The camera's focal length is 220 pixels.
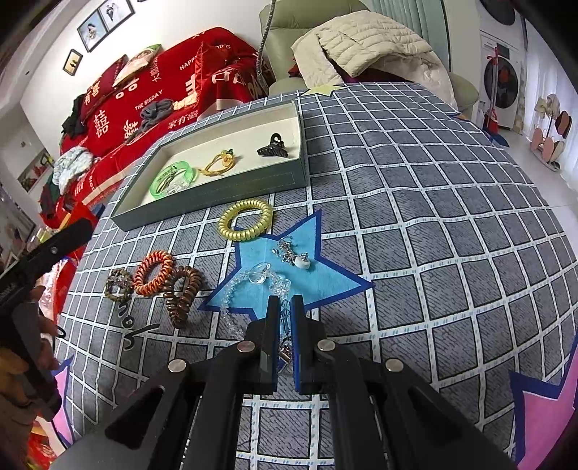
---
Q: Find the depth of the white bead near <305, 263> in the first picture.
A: roughly 16.8 centimetres
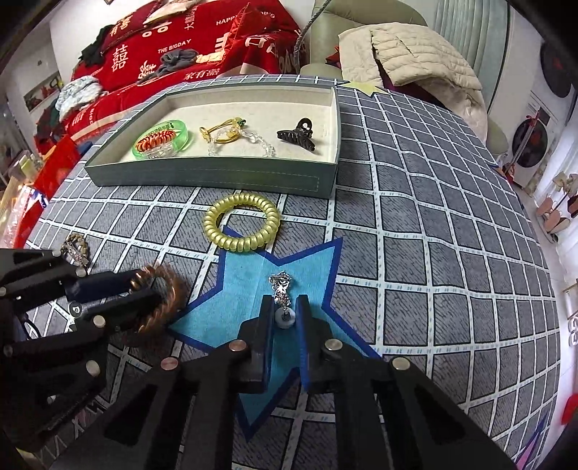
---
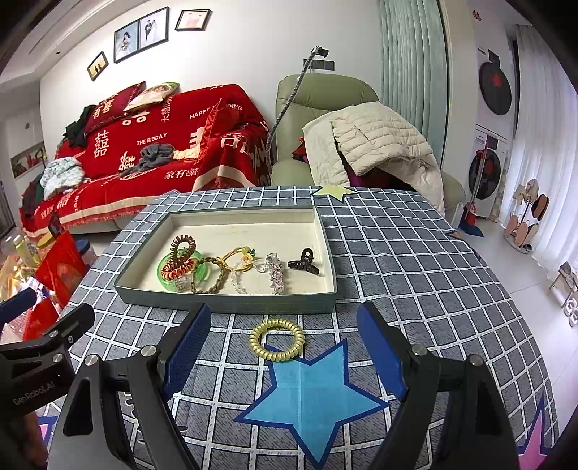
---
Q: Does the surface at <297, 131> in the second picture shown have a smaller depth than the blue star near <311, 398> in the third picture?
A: no
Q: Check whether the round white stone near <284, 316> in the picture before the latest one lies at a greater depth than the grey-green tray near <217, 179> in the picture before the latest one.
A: no
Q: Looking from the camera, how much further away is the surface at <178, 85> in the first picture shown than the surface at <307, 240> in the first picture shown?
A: roughly 101.4 centimetres
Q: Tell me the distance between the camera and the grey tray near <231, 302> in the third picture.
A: roughly 23.6 centimetres
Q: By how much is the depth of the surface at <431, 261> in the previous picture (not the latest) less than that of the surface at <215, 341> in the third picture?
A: 7.7 centimetres
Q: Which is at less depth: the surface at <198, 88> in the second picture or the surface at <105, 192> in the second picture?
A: the surface at <105, 192> in the second picture
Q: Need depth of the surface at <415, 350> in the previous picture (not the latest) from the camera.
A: roughly 11.0 centimetres
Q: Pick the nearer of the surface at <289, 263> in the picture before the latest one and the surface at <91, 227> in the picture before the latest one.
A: the surface at <289, 263> in the picture before the latest one
